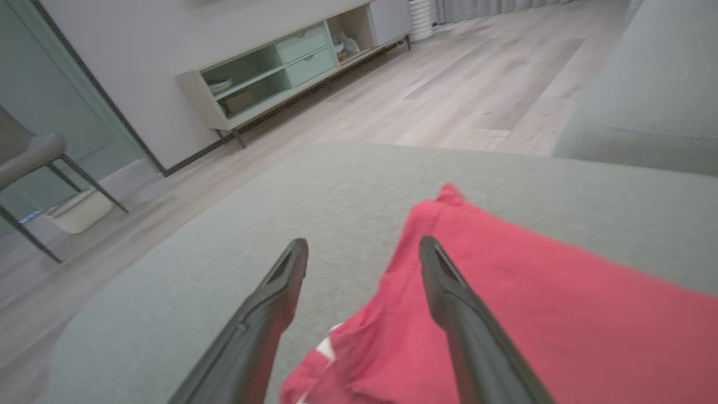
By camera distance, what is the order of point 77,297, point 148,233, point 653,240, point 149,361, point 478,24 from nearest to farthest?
point 653,240
point 149,361
point 77,297
point 148,233
point 478,24

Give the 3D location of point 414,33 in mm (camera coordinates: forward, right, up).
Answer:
(2675, 535, 1868)

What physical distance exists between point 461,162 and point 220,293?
0.265 meters

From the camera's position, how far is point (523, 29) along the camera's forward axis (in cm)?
202.1

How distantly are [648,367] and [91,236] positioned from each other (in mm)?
2149

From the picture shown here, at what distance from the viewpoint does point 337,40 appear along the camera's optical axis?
2.242 meters

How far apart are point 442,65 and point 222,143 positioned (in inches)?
65.00

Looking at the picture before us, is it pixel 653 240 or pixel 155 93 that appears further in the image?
pixel 155 93

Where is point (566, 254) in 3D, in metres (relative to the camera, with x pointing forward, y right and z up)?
(0.159, 0.121, -0.017)

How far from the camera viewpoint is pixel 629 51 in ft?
1.514

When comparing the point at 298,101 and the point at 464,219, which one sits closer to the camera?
the point at 464,219

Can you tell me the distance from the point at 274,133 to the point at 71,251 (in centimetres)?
131.3

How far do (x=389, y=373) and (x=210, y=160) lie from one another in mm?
2034

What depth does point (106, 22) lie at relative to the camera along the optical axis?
1.377m

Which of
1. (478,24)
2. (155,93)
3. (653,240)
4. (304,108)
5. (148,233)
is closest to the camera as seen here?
(653,240)

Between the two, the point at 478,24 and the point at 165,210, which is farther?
the point at 478,24

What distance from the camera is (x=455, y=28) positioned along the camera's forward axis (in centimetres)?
274.0

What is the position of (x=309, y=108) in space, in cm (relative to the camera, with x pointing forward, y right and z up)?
(203.8, -36.7, 85.7)

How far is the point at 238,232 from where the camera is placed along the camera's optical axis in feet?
1.039

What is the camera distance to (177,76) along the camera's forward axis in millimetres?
1673

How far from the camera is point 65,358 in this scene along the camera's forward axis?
9.96 inches

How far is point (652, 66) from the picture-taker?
377mm

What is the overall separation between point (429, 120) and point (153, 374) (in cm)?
132.5
